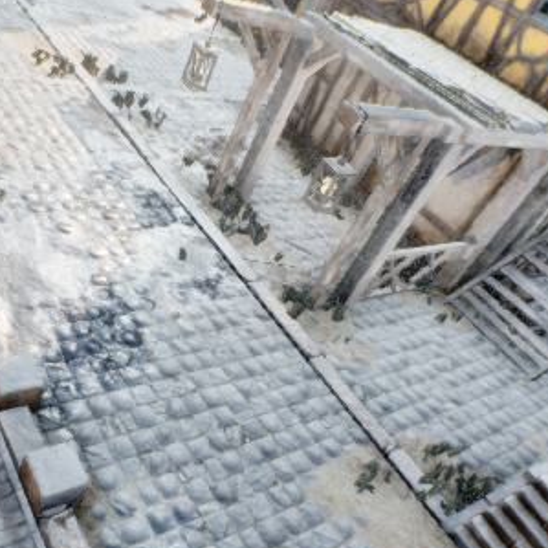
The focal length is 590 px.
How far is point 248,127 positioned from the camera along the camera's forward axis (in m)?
9.08

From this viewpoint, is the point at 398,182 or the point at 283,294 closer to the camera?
the point at 398,182

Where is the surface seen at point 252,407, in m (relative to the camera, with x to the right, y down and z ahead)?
(-0.28, 1.48, 6.47)

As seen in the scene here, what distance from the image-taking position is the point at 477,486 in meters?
7.10

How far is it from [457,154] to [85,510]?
5.78 m

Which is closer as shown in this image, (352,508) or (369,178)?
(352,508)

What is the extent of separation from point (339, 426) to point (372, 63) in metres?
4.63

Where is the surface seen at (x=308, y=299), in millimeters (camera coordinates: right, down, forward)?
(434, 364, 8334)

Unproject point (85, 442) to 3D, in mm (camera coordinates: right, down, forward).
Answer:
(-1753, 1556, 5189)

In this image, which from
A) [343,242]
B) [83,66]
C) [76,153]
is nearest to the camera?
[343,242]

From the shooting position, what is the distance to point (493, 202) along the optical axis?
32.4 feet

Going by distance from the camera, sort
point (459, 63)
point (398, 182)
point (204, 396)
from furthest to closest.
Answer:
point (459, 63) → point (398, 182) → point (204, 396)

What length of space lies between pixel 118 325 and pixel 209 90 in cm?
850

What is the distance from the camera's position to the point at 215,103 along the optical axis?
13.0m

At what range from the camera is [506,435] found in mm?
8119

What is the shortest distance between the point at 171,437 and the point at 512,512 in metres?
3.57

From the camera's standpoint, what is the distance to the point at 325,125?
41.5 feet

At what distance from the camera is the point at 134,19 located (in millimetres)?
15371

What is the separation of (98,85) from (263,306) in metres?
6.14

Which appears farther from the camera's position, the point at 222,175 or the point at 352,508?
the point at 222,175

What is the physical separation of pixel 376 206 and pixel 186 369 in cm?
307

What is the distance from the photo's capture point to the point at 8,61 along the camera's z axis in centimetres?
1046

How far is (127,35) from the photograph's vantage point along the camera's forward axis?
1417 centimetres
